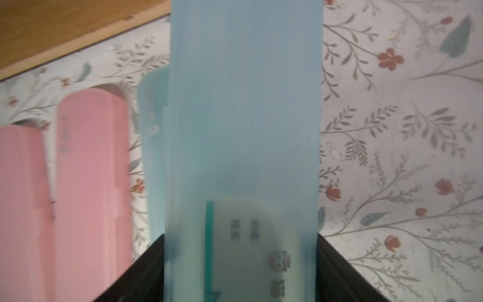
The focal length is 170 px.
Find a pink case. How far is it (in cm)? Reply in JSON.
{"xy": [93, 213], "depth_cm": 16.9}
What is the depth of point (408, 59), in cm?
14.4
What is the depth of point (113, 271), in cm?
16.2
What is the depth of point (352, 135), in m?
0.149
